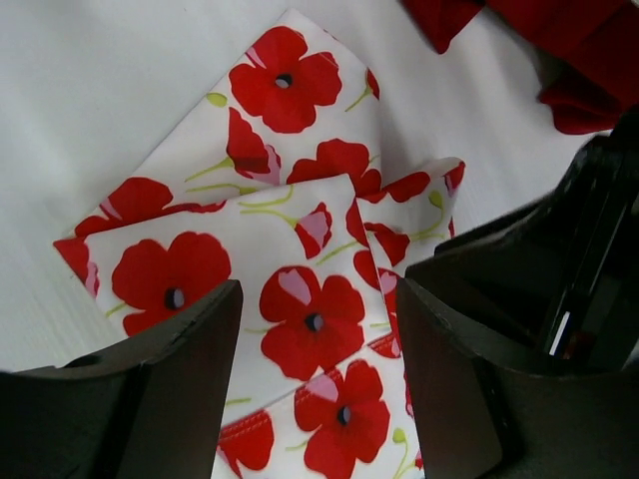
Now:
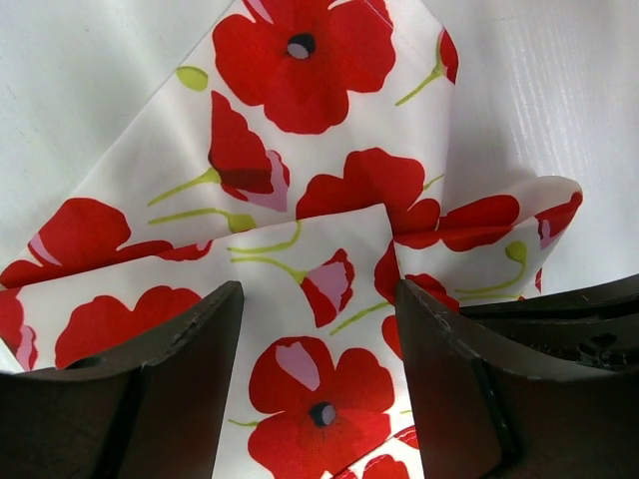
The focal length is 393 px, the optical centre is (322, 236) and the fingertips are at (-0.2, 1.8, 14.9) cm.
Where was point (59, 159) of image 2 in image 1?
[125, 150]
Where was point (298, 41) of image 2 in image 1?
[281, 77]
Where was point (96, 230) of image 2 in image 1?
[148, 197]
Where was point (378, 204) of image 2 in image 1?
[343, 173]
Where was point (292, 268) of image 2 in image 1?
[288, 216]
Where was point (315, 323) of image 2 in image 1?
[305, 256]
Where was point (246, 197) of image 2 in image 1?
[251, 176]
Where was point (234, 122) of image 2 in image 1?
[243, 127]
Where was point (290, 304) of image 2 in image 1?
[287, 242]
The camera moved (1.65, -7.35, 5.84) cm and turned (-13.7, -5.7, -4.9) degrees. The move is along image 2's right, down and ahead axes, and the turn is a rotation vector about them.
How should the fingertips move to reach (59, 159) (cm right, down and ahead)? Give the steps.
Match in image 1: (125, 150)
Lens distortion: small
Corrected for the turn = (125, 150) rotated by (13.7, 5.7, 4.9) degrees = (169, 34)
Shift in y = 34 - 159 = -125 px
Pixels from centre = 34 - 236 = -202 px
Depth = (focal length * move down - pixels from centre * move ahead) / shift = (393 * (-7.35) - (-202) * 5.84) / (-125) = (-2888.55 - (-1179.68)) / (-125) = -1708.87 / (-125) = 13.7 cm
Right of the camera = (x - centre x) * depth / focal length = (59 - 322) * 13.7 / 393 = -9.2 cm
Down from the camera = (y - centre y) * depth / focal length = (159 - 236) * 13.7 / 393 = -2.7 cm
From the fingertips = (right, down, depth) - fingertips = (-9.2, -2.7, 13.7) - (-0.2, 1.8, 14.9) = (-9.0, -4.5, -1.2) cm
Would closing now pinch that exact spot? no
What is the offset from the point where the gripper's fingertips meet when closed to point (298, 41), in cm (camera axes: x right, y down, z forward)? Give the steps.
Match in image 1: (281, 77)
Lens distortion: small
Corrected for the turn = (281, 77) rotated by (13.7, 5.7, 4.9) degrees = (337, -47)
Shift in y = -47 - 41 = -88 px
Pixels from centre = -47 - 236 = -283 px
Depth = (focal length * move down - pixels from centre * move ahead) / shift = (393 * (-7.35) - (-283) * 5.84) / (-88) = (-2888.55 - (-1652.72)) / (-88) = -1235.83 / (-88) = 14.0 cm
Right of the camera = (x - centre x) * depth / focal length = (298 - 322) * 14.0 / 393 = -0.9 cm
Down from the camera = (y - centre y) * depth / focal length = (41 - 236) * 14.0 / 393 = -6.9 cm
From the fingertips = (right, down, depth) - fingertips = (-0.9, -6.9, 14.0) - (-0.2, 1.8, 14.9) = (-0.7, -8.7, -0.9) cm
Would closing now pinch that exact spot? no
